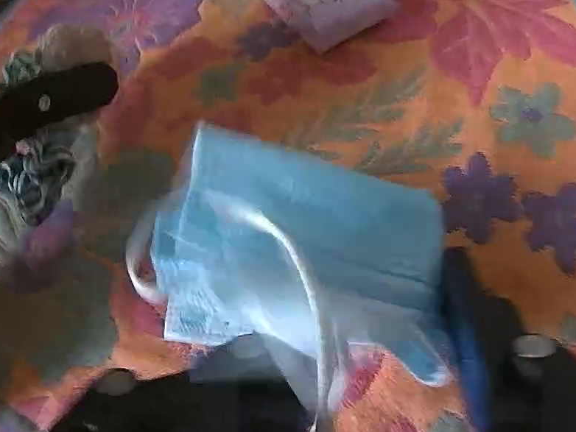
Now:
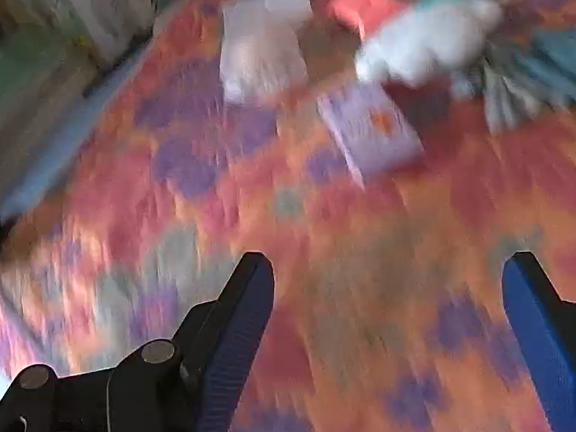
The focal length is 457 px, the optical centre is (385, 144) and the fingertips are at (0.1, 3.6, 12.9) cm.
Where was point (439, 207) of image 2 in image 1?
[421, 68]
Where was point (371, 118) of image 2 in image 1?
out of view
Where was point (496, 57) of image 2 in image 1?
out of view
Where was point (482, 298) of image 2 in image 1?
[499, 162]
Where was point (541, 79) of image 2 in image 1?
out of view
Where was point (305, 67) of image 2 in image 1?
out of view
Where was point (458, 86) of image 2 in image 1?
out of view
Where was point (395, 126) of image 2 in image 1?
out of view
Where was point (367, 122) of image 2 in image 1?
out of view
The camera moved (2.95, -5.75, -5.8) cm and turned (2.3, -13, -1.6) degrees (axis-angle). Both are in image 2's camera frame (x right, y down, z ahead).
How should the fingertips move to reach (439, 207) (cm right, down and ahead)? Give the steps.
In image 1: (421, 68)
Lens distortion: small
Without the rotation = (421, 68) rotated by (-2.3, 13, 1.6) degrees = (531, 86)
Shift in y = 86 - 207 = -121 px
Pixels from centre = 86 - 144 = -58 px
Depth = (focal length * move down - pixels from centre * move ahead) / shift = (457 * (-5.75) - (-58) * (-5.8)) / (-121) = (-2627.75 - 336.4) / (-121) = -2964.15 / (-121) = 24.5 cm
Right of the camera = (x - centre x) * depth / focal length = (439 - 385) * 24.5 / 457 = 2.9 cm
Down from the camera = (y - centre y) * depth / focal length = (207 - 144) * 24.5 / 457 = 3.4 cm
From the fingertips = (right, down, depth) - fingertips = (2.9, 3.4, 24.5) - (0.1, 3.6, 12.9) = (2.8, -0.2, 11.6) cm
Between the fingers? no
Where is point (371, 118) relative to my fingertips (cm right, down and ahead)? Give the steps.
In image 1: out of view, so can't triangulate
Estimated depth: about 27.3 cm
Right of the camera = (x - centre x) * depth / focal length = (371 - 385) * 27.3 / 457 = -0.8 cm
Down from the camera = (y - centre y) * depth / focal length = (118 - 144) * 27.3 / 457 = -1.6 cm
From the fingertips = (right, down, depth) - fingertips = (-0.8, -1.6, 27.3) - (0.1, 3.6, 12.9) = (-0.9, -5.2, 14.4) cm
Between the fingers? no
